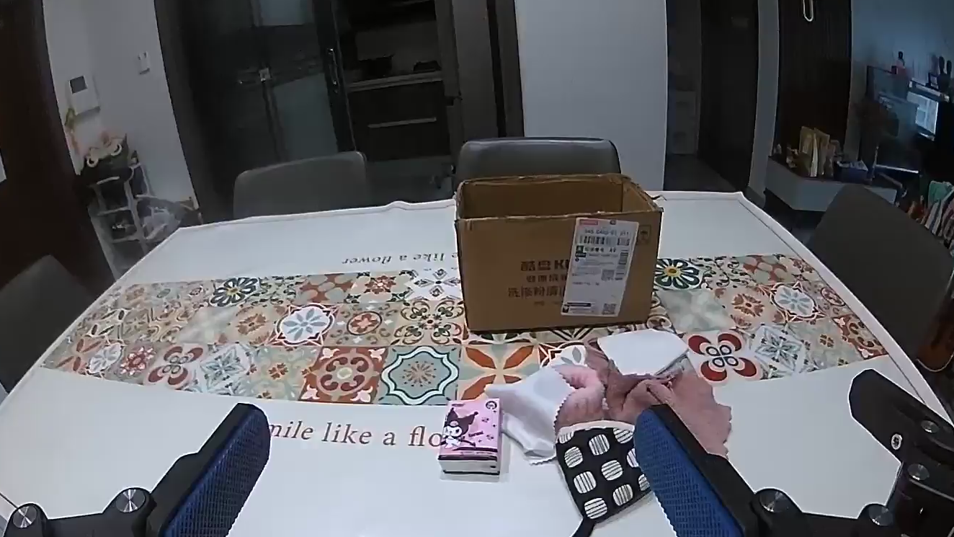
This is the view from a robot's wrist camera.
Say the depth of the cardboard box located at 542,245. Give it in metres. About 0.476 metres.
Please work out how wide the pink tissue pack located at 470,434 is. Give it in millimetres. Around 51 millimetres, I'd say.
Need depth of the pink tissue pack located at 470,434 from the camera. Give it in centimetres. Close to 38.0 centimetres.
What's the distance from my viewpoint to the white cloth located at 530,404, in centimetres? Maybe 38.2 centimetres.
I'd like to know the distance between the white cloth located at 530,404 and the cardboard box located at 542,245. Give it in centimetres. Around 17.9 centimetres.
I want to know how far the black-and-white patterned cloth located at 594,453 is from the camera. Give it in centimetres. It's 33.3 centimetres away.
